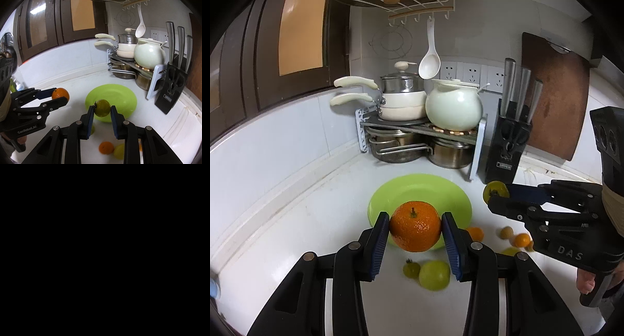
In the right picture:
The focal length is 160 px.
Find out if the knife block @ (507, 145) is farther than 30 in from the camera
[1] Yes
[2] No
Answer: 2
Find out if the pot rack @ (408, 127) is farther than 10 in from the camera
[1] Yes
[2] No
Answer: 1
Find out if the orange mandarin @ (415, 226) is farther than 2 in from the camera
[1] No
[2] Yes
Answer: 2
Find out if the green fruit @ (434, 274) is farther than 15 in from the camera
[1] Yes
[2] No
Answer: 2
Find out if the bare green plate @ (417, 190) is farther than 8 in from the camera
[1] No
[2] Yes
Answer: 2
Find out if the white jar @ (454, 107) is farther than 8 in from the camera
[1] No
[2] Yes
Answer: 2
